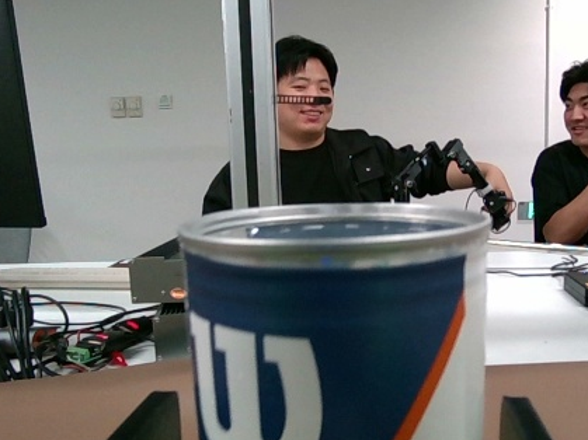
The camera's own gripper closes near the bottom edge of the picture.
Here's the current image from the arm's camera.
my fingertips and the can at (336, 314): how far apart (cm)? 7.7 cm.
